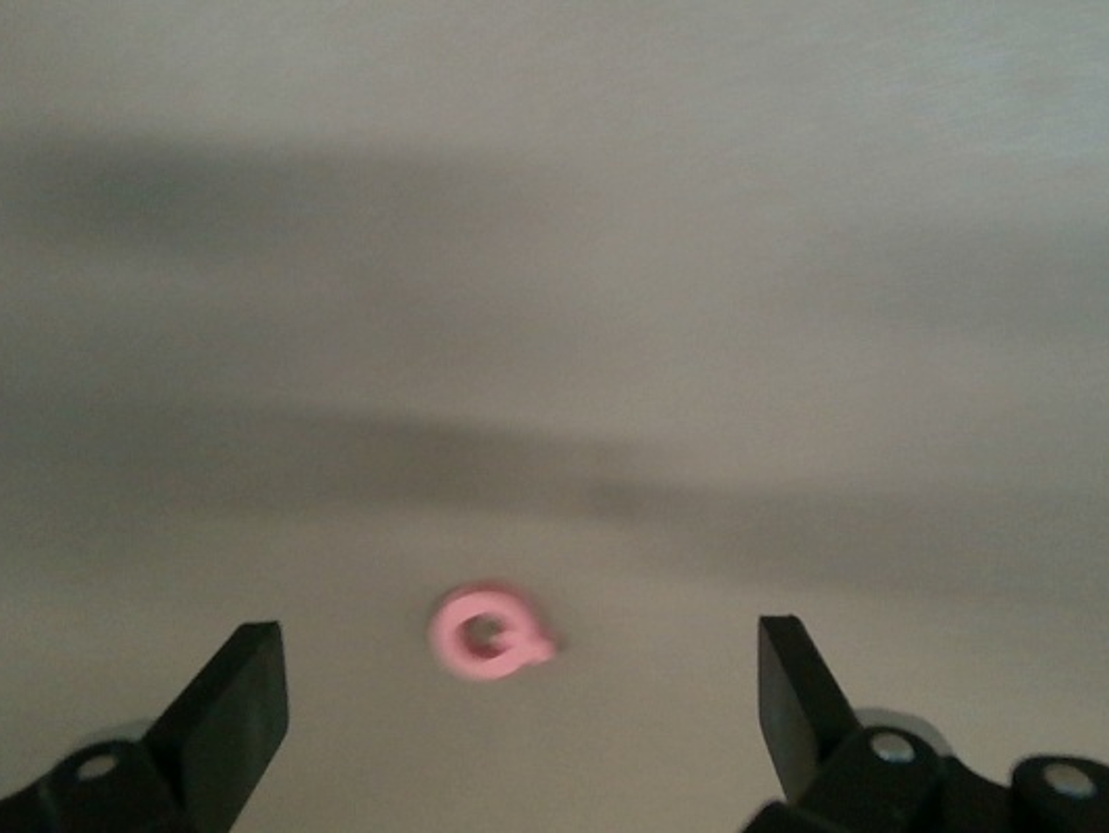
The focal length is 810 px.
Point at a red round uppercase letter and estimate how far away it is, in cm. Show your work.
Location: (485, 634)
Endpoints: (434, 651), (535, 612)
Apparent size = sqrt((535 - 434)**2 + (651 - 612)**2) = 108 px
Physical size ~ 3.6 cm
Depth = focal length * physical size / apparent size = 810 * 3.6 / 108 = 27.0 cm
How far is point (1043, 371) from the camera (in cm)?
24.3
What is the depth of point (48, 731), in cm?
29.0
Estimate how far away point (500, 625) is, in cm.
26.8
